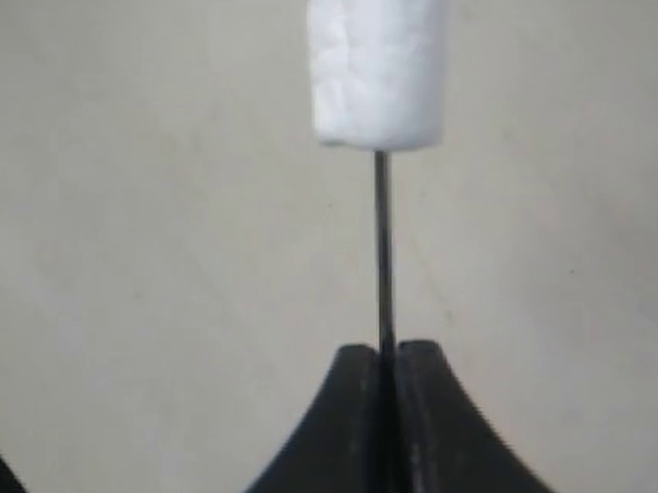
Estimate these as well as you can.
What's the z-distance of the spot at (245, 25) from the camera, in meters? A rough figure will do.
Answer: 0.20 m
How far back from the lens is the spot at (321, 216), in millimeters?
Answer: 210 mm
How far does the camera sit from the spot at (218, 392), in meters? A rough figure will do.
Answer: 0.23 m
